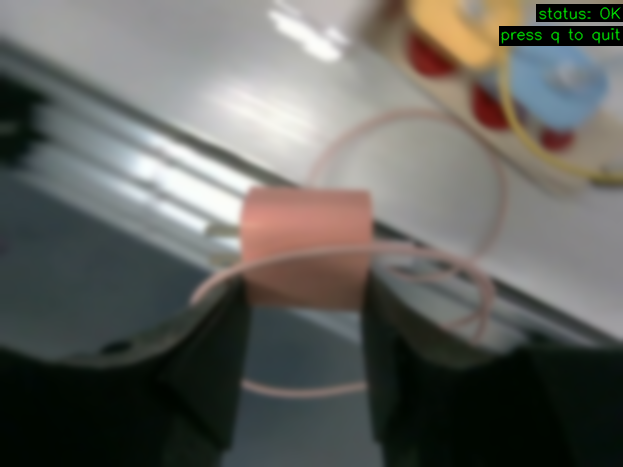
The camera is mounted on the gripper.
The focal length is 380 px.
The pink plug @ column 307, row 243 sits 12cm from the camera.
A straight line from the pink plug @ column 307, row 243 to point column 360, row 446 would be 31cm long.
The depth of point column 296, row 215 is 12cm.
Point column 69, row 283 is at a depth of 36cm.
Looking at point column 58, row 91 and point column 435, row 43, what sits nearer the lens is point column 435, row 43.
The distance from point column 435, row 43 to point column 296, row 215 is 11cm.
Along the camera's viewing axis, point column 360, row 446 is 36cm out.
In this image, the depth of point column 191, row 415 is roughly 8cm.
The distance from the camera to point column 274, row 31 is 24cm.
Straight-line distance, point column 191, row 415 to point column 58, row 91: 30cm.
